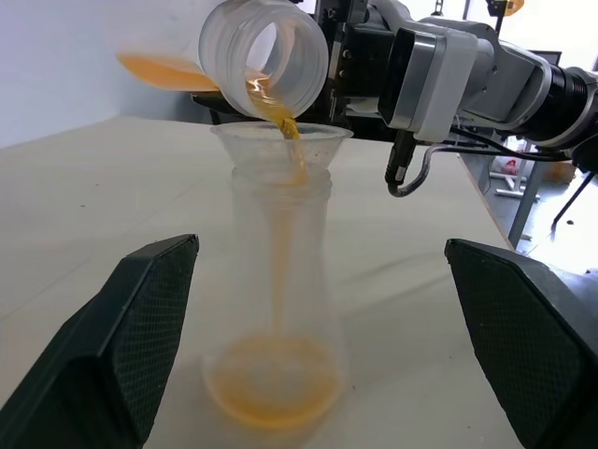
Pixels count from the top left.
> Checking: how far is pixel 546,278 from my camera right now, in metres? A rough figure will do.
Roughly 0.07 m from the viewpoint.
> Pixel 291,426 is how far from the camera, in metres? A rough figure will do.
Its depth is about 0.19 m.
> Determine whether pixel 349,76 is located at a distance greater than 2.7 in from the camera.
Yes.
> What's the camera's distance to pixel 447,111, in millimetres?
It's 157 mm away.
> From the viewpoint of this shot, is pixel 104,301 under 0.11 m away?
Yes.
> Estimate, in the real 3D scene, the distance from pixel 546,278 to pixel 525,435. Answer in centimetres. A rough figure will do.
It comes to 3 cm.
